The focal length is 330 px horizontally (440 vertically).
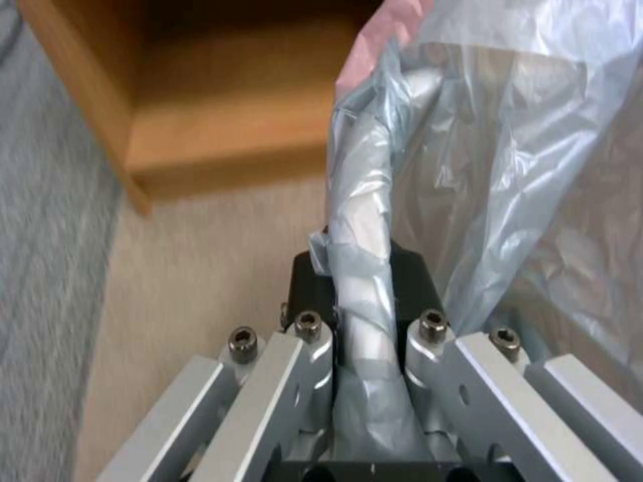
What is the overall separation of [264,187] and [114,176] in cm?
21.9

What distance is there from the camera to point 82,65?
314mm

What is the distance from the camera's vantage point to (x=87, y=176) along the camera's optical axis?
1.531 feet

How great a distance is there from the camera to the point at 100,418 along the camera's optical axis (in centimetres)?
33.1

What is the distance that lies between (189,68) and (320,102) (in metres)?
0.190

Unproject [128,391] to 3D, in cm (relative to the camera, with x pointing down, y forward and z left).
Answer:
(12.0, 34.2, 20.3)

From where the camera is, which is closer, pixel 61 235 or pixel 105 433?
pixel 105 433

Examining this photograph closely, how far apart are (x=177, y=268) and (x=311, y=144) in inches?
7.93

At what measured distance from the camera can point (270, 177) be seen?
0.442 m

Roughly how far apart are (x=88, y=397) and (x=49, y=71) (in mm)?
469

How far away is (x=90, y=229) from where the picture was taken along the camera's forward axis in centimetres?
42.9

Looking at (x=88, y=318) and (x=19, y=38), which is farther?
(x=19, y=38)

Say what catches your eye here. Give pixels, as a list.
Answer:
- garbage bag (469, 167)

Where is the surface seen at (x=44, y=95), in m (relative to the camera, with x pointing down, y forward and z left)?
(-0.180, 0.538, 0.458)

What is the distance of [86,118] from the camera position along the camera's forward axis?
1.075 ft

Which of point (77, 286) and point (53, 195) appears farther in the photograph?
point (53, 195)

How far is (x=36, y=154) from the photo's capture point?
483mm

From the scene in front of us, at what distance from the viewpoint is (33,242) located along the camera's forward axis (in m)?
0.420
